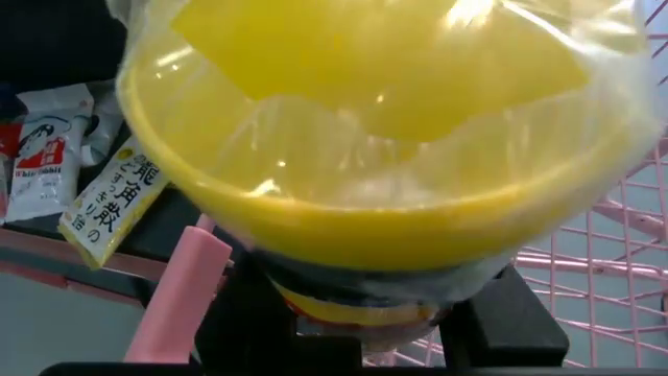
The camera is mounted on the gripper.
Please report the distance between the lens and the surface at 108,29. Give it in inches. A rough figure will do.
20 inches.
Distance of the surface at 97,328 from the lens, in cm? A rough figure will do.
93 centimetres.
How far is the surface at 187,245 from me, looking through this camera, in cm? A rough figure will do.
16 centimetres.
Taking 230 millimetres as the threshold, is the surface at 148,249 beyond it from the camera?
Yes.
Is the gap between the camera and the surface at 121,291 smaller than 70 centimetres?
No.
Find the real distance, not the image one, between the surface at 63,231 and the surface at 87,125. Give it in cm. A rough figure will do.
17 centimetres.
